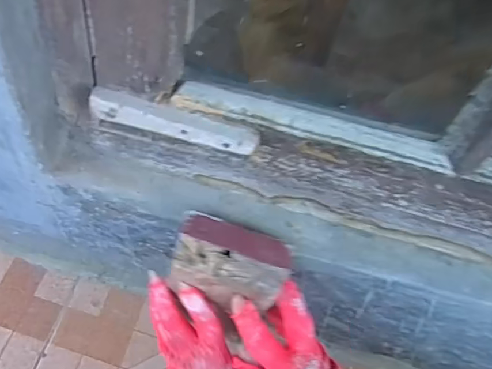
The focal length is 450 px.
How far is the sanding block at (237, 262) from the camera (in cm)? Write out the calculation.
Opposite edges: (176, 240), (288, 279)
Real size ≈ 10.0 cm
Size in the image = √((288 − 176)² + (279 − 240)²) = 119 px
Distance from the camera = focal length × real size ÷ size in the image = 450 × 10.0 ÷ 119 = 37.8 cm
